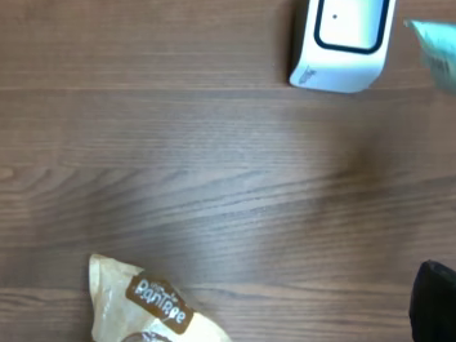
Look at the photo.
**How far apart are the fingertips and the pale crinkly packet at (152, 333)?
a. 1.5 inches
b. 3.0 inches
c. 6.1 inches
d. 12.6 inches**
d.

